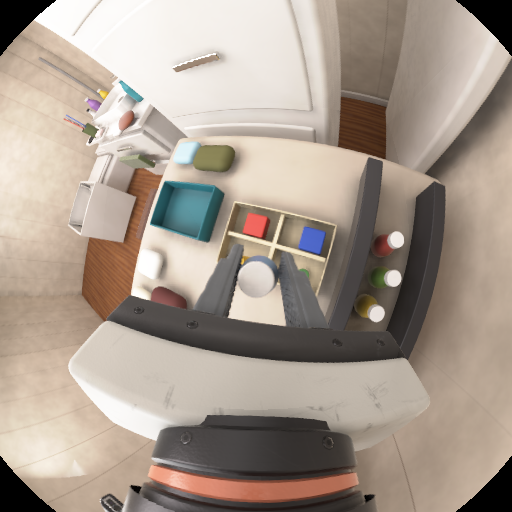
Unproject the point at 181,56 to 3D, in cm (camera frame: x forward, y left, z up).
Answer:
(26.4, 17.6, 47.2)

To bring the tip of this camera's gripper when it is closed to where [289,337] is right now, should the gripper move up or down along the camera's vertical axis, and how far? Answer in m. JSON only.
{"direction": "down", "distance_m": 0.029}

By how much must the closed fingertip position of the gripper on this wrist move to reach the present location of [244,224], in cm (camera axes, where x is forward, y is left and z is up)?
(22.7, 3.2, 7.3)

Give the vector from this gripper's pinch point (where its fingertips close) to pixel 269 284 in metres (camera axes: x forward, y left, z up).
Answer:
(-0.074, -0.004, -0.017)

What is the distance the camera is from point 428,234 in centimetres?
24.6

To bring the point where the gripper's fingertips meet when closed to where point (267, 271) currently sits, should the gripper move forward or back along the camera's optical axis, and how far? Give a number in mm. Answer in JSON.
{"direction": "back", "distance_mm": 74}

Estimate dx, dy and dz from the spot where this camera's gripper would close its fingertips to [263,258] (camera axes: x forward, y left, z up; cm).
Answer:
(-2.0, -0.1, 0.0)

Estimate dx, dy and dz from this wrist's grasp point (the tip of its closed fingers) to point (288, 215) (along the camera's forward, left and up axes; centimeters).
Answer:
(17.9, -6.0, 8.5)

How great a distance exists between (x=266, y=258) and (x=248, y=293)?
6.6 cm

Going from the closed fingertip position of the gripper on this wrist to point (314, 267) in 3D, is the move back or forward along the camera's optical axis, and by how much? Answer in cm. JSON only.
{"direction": "forward", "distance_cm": 17.2}

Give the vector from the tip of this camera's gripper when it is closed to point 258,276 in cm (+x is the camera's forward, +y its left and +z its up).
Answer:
(-7.3, 0.4, -1.1)

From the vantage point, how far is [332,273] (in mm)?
371

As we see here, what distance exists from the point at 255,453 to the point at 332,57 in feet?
2.136

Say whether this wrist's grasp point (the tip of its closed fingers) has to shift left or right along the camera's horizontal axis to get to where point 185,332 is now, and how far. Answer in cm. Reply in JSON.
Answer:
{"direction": "left", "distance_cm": 3.1}

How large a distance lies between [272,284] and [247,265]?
0.022 m

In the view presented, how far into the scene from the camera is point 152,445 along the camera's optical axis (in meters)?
0.714

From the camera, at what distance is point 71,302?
1.815 metres

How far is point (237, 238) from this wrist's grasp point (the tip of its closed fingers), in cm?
23.8

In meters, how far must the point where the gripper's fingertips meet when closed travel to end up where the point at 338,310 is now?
0.165

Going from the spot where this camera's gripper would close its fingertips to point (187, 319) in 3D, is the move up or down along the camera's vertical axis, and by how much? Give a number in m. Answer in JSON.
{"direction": "down", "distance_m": 0.022}
